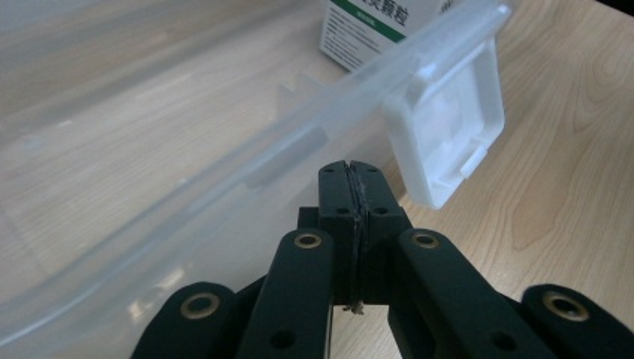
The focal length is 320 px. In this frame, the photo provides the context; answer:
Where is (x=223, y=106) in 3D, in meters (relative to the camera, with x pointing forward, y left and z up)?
(0.209, 0.059, 0.047)

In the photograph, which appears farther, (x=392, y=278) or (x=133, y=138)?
(x=133, y=138)

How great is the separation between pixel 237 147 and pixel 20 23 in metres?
0.193

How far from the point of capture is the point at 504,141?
0.726ft

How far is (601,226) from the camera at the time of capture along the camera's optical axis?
19.1cm

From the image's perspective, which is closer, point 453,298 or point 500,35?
point 453,298

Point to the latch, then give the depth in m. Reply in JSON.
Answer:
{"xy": [449, 135], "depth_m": 0.136}

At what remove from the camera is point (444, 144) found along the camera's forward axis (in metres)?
0.133

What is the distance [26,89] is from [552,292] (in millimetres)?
273

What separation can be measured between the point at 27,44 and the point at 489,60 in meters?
0.287

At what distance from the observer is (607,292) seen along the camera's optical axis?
0.168 m

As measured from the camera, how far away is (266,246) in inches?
6.47

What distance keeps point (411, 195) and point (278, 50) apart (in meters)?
0.173

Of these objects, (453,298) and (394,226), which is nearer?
(453,298)

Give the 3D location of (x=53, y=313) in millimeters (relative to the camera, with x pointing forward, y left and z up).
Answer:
(134, 110, -56)

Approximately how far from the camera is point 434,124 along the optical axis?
0.122 meters

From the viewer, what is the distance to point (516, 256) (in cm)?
17.3

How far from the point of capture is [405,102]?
0.103 metres
